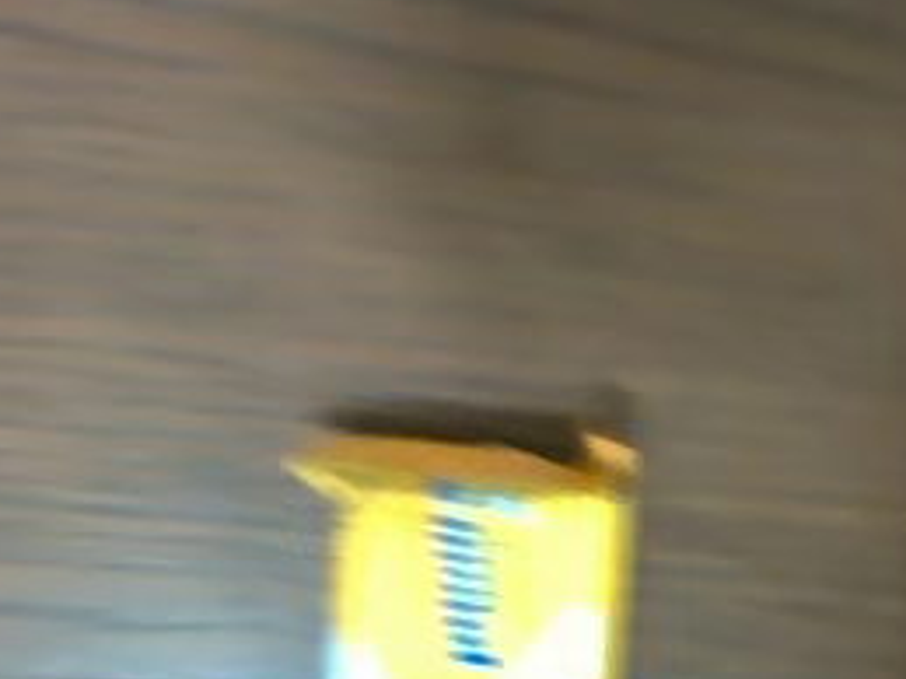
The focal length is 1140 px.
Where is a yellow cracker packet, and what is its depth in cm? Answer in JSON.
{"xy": [480, 582], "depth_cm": 20.2}
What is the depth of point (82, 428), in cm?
21.8
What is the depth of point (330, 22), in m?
0.222
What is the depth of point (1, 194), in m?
0.215
